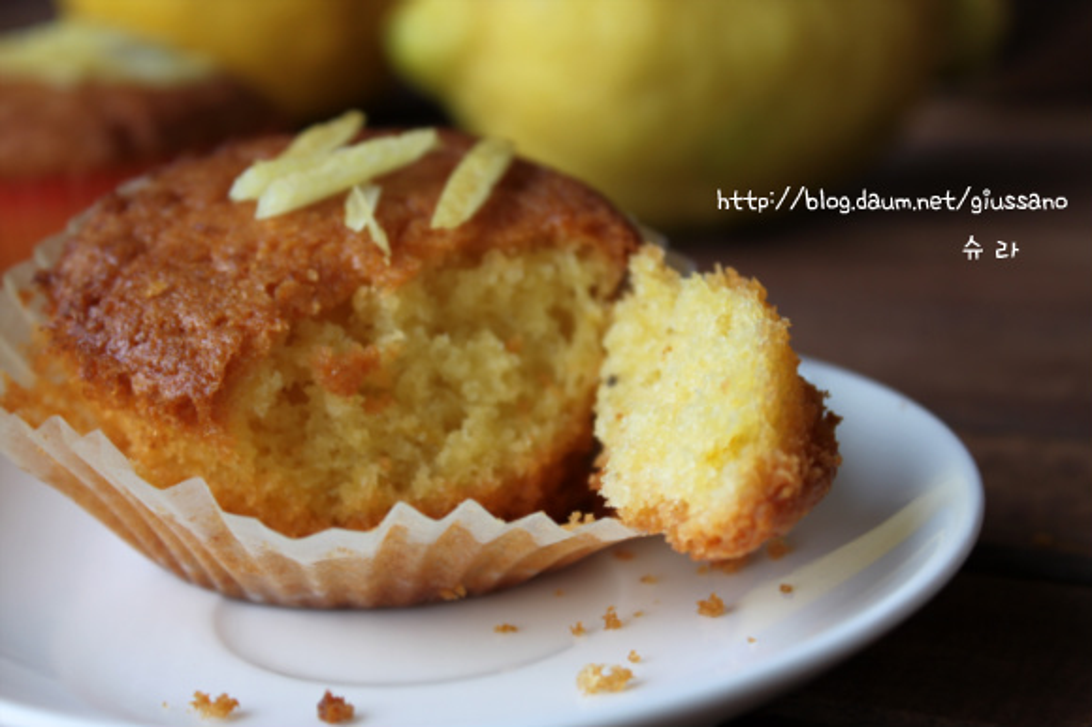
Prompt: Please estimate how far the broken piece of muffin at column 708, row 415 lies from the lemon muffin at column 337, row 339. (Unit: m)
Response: 0.045 m

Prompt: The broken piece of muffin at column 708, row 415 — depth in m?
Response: 0.195 m

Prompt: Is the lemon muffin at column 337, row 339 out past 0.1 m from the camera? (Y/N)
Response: Y

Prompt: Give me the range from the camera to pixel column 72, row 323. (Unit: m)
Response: 0.219 m

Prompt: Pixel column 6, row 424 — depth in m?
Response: 0.212 m

